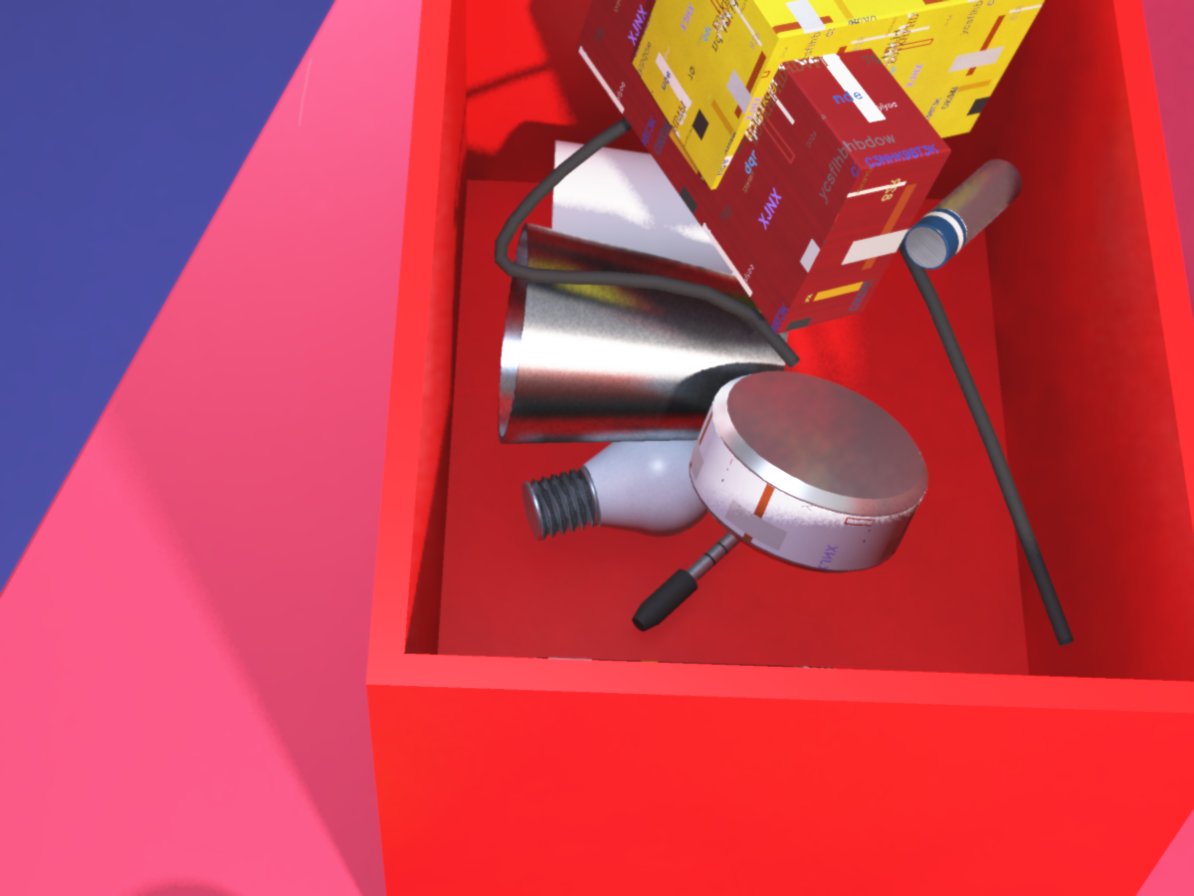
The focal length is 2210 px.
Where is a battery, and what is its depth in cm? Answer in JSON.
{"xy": [962, 214], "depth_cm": 82.6}
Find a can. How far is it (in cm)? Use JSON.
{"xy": [807, 472], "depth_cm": 79.1}
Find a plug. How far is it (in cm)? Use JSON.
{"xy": [680, 586], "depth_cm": 89.9}
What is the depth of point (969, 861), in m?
0.744
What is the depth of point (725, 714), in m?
0.653
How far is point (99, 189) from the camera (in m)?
1.964
